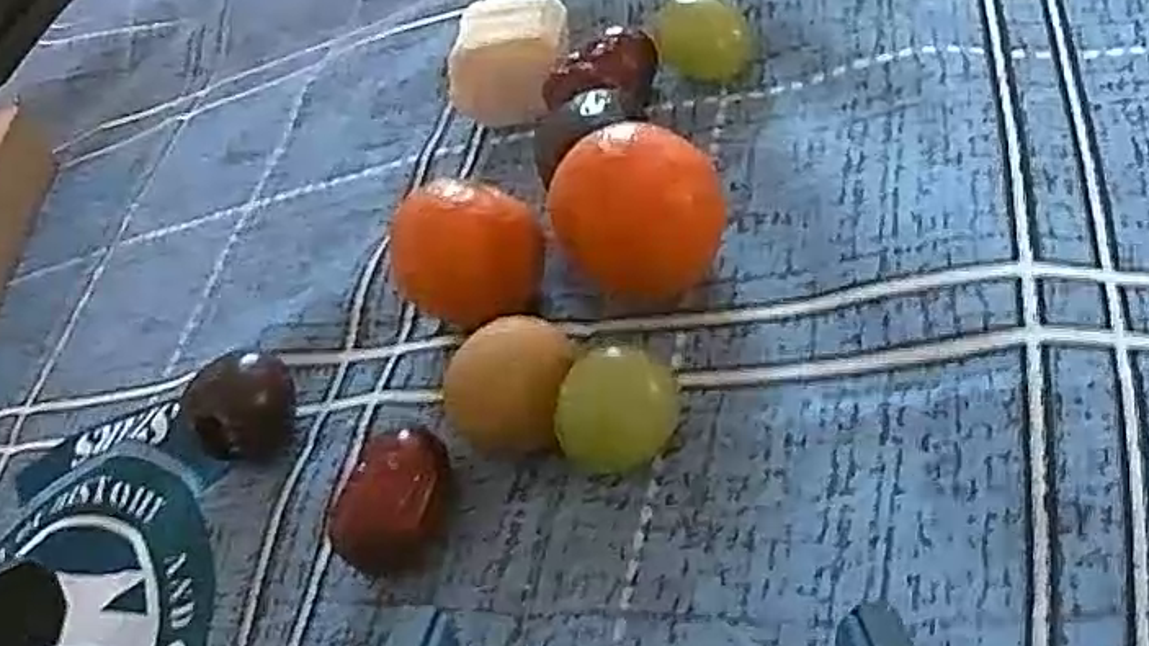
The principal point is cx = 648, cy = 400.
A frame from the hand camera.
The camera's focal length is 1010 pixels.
Express the location of the red date relative to the camera as a 3D vector in mm, with the axes being x forward, y left, z up. -> (182, 47, -21)
Where would the dark plum be in the camera's coordinate system (x forward, y left, z up)? Give x, y, z in mm. -> (210, 88, -5)
